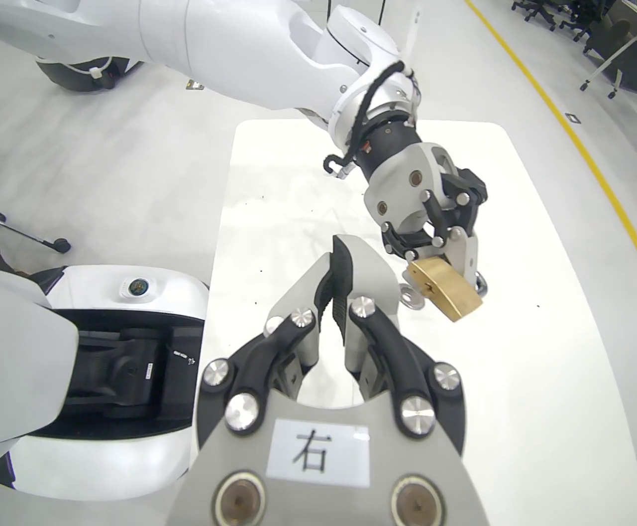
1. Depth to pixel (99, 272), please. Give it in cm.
Roughly 70.7 centimeters
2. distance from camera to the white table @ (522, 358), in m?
Roughly 0.313 meters
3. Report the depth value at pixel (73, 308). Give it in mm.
Roughly 630 millimeters
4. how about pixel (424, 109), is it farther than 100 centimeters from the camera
Yes
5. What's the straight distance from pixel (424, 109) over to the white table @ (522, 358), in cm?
Roughly 205.8 centimeters
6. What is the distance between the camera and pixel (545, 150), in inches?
Roughly 65.8 inches
